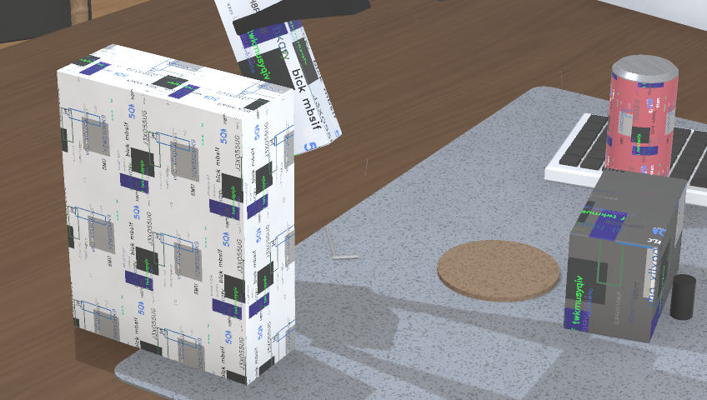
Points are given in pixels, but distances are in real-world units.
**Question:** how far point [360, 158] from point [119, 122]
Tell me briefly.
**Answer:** 0.4 m

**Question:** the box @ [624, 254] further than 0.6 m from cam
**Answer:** yep

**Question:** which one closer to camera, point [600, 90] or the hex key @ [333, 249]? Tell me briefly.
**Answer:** I'd say the hex key @ [333, 249].

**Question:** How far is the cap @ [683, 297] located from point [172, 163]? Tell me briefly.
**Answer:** Close to 0.4 m.

